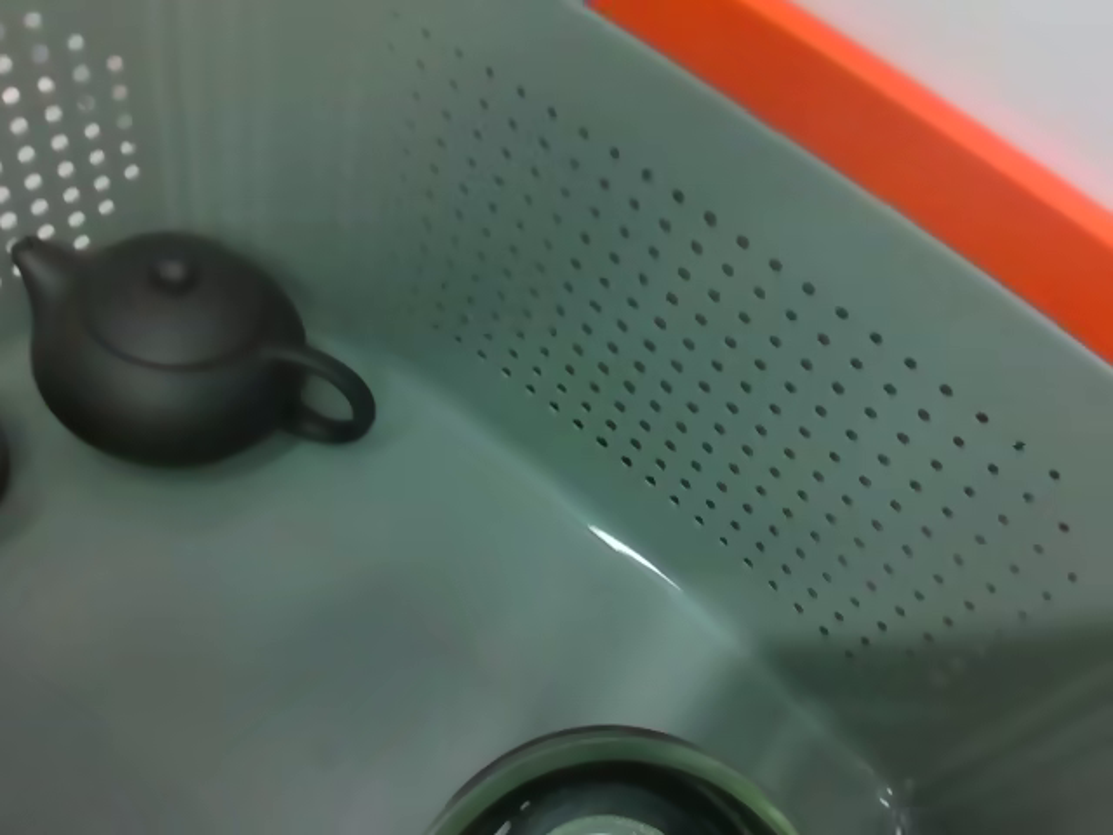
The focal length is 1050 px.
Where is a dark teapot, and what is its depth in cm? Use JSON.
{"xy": [171, 357], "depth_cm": 32.2}
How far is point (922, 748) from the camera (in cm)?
33.7
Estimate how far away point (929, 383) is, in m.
0.26
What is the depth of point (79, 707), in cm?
30.6
